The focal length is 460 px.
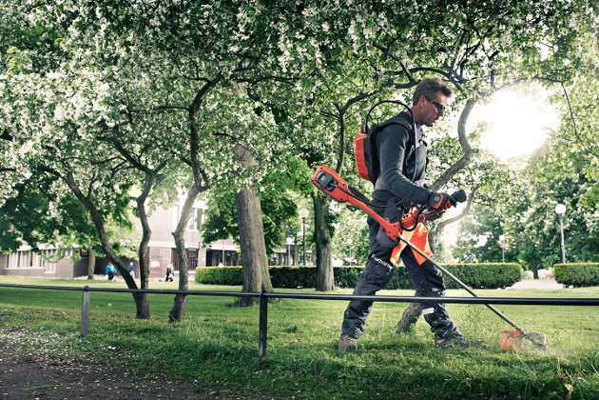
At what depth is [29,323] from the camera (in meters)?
9.37

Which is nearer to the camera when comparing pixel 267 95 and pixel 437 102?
pixel 437 102

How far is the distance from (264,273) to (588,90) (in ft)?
28.5

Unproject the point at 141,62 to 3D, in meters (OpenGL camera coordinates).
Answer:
(-2.58, 2.24, -7.58)

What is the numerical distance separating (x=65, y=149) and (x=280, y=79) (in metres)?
5.07

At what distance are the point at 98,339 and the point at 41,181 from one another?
30.5 feet

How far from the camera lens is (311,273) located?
24.7m

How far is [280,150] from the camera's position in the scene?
11.4 meters

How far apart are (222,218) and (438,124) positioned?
1893cm

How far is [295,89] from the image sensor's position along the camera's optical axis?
26.3 feet

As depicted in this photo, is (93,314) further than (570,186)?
No

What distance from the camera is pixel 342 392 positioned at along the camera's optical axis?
142 inches

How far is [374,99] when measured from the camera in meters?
7.83

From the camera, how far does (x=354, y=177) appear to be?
48.8 feet

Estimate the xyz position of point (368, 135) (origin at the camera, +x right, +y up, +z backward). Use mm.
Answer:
(637, 593, -4289)

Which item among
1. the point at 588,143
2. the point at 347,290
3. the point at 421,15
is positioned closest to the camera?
the point at 421,15

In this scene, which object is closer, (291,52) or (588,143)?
(291,52)

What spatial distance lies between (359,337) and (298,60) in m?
3.68

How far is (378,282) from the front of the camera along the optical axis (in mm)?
4195

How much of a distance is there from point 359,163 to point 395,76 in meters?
2.57

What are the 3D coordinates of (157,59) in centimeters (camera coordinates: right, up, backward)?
(-229, 226, -749)

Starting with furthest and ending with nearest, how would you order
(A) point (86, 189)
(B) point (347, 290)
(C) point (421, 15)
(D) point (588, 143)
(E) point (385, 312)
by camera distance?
1. (B) point (347, 290)
2. (A) point (86, 189)
3. (D) point (588, 143)
4. (C) point (421, 15)
5. (E) point (385, 312)

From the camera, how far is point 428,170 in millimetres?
12844
